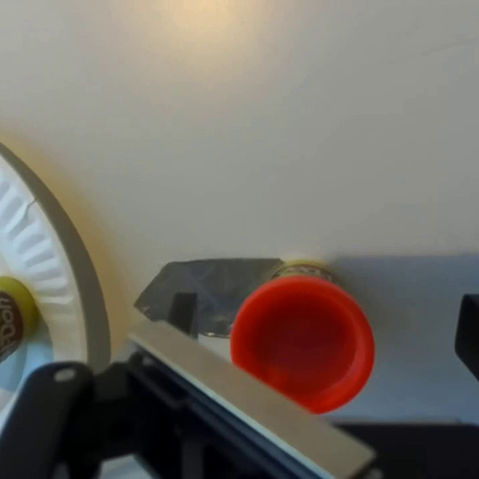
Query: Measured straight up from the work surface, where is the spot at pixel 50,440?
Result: Approximately 14.3 cm
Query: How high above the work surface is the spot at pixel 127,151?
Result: Approximately 0.0 cm
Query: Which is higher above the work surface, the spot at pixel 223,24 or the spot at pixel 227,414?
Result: The spot at pixel 227,414
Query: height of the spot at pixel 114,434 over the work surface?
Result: Approximately 12.2 cm
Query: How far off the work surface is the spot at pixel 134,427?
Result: Approximately 11.9 cm
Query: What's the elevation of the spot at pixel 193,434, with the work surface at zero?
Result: Approximately 12.7 cm
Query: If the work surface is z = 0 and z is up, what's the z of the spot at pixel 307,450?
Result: Approximately 14.3 cm
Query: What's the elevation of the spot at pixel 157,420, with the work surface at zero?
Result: Approximately 11.9 cm
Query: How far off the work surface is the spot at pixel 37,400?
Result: Approximately 13.3 cm
